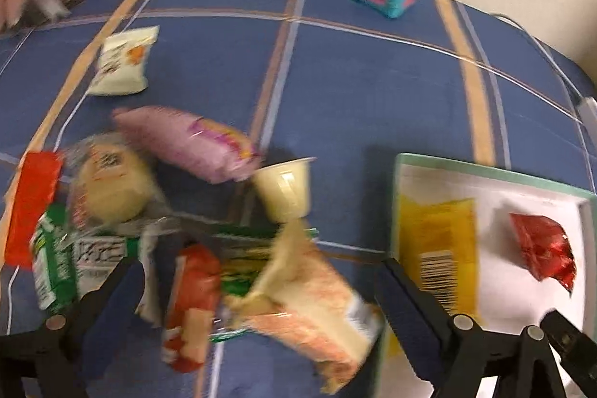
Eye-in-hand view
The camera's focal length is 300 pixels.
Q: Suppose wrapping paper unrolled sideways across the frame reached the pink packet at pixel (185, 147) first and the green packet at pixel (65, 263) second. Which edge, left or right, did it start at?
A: right
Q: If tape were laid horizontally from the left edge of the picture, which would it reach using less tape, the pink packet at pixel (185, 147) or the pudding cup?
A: the pink packet
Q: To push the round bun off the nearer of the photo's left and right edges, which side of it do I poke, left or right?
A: right
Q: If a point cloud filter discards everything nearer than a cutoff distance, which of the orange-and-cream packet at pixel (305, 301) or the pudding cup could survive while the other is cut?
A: the pudding cup
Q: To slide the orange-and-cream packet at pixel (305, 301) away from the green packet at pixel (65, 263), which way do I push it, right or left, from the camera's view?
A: right
